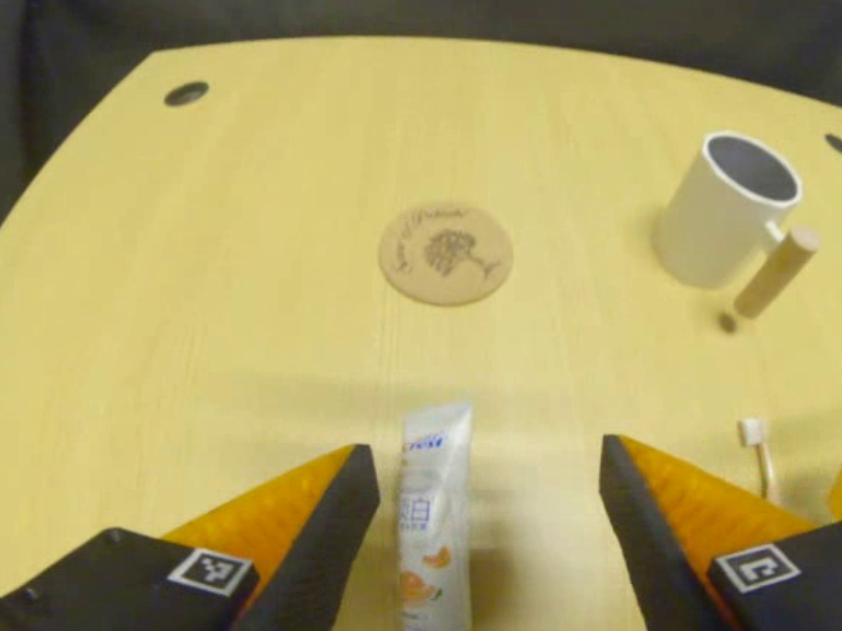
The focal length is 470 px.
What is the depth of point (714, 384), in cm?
29.8
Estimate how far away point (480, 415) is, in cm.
26.8
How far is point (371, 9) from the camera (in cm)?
63.7
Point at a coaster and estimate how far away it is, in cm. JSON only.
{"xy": [448, 255], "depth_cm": 34.8}
